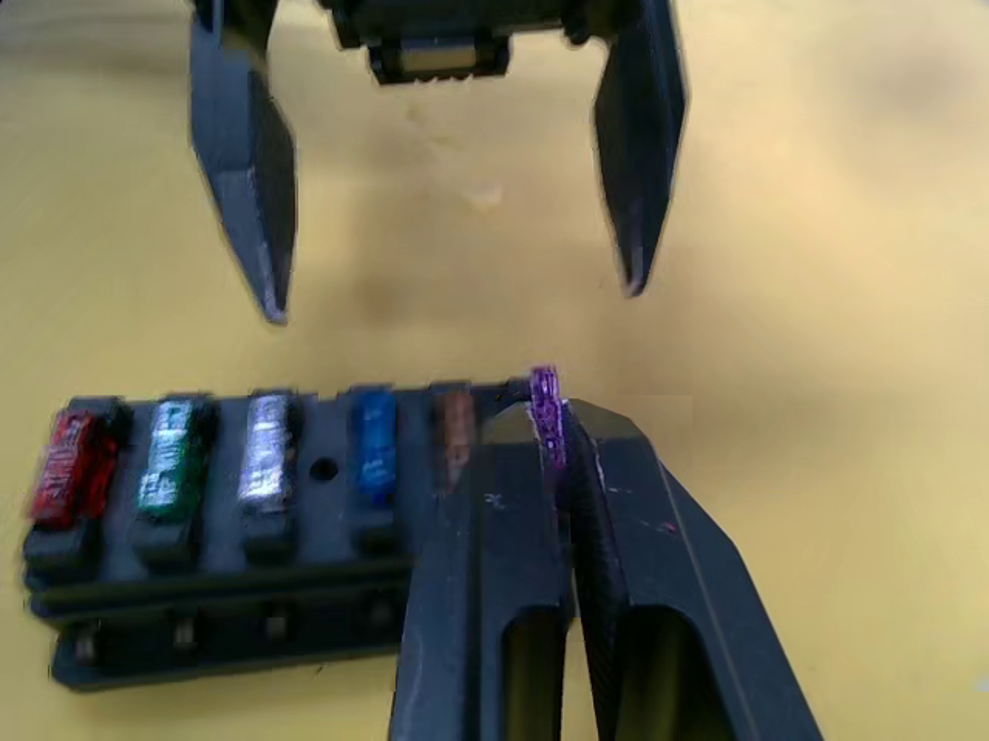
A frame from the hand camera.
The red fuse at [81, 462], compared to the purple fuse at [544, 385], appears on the left side in the image.
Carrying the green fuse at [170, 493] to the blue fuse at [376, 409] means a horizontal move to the right in the frame.
